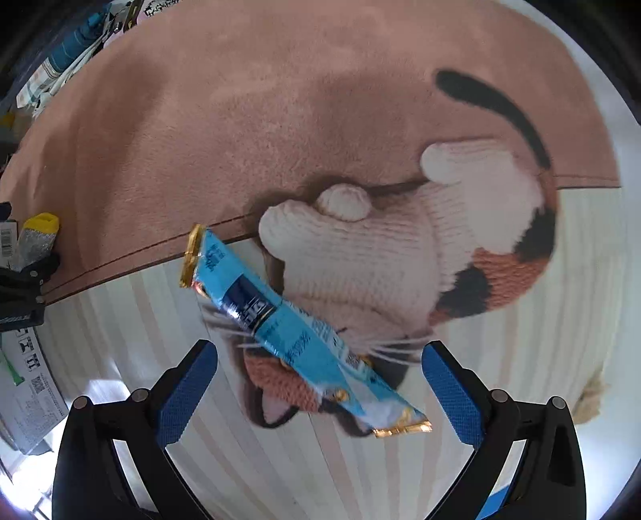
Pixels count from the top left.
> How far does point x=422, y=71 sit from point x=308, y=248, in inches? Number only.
5.5
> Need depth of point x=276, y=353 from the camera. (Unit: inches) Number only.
4.3
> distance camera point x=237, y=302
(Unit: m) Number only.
0.109
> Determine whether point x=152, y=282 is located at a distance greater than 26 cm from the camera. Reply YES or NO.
NO
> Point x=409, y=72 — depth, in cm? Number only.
11.0
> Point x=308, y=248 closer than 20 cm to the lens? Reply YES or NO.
YES
